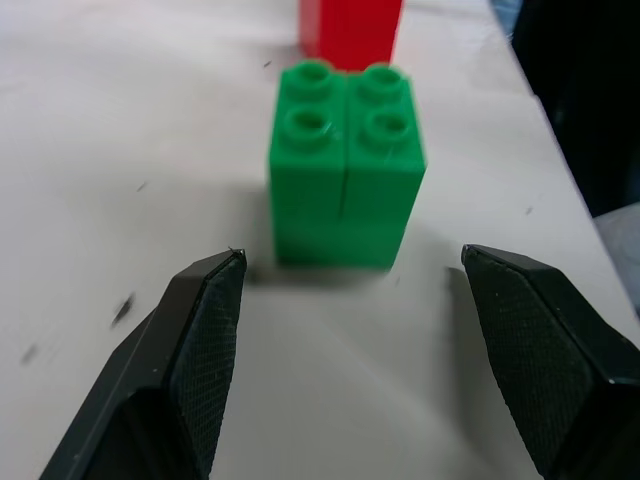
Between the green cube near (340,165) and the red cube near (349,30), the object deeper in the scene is the red cube.
